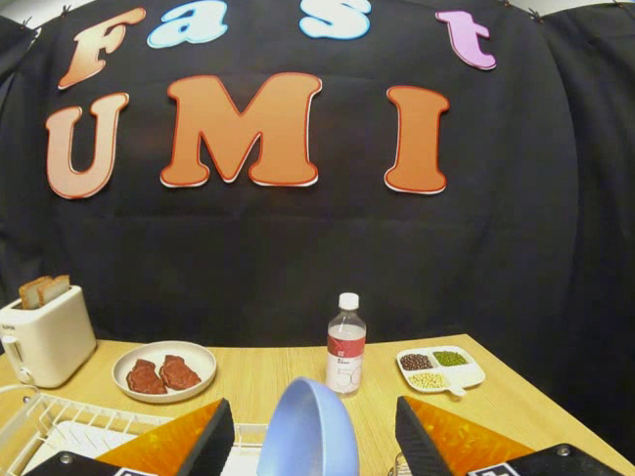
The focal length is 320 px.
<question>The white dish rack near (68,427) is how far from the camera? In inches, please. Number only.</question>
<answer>10.5</answer>
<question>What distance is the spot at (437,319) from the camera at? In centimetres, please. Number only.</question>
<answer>70.3</answer>
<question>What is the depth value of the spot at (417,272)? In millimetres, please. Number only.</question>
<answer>689</answer>
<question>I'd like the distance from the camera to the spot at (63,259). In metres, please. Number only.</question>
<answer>0.629</answer>
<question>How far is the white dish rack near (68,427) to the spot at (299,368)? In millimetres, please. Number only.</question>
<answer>420</answer>
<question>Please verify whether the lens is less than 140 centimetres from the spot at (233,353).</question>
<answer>yes</answer>
